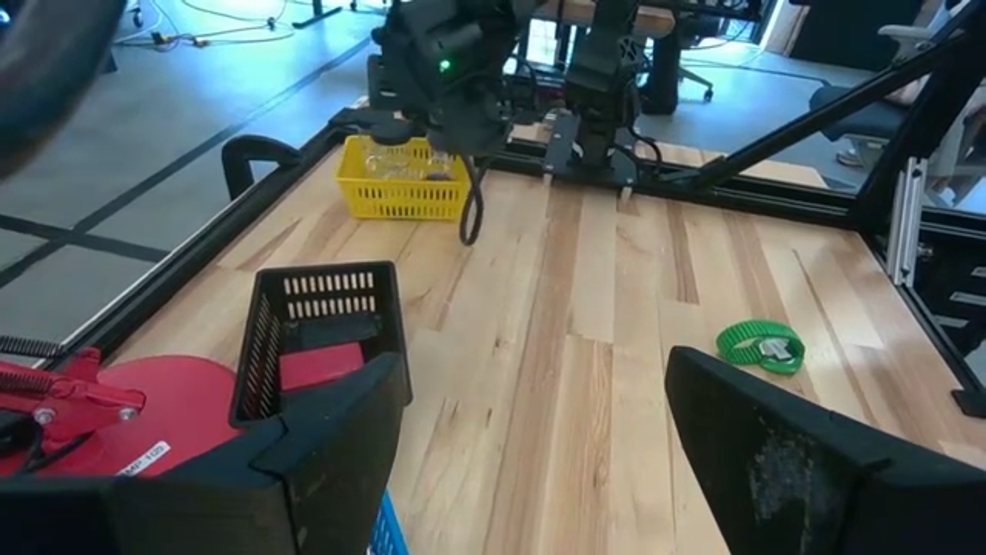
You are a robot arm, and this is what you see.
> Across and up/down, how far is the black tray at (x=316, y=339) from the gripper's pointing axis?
16.1 cm left / 13.2 cm down
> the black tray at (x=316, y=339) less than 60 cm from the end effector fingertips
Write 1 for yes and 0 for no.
1
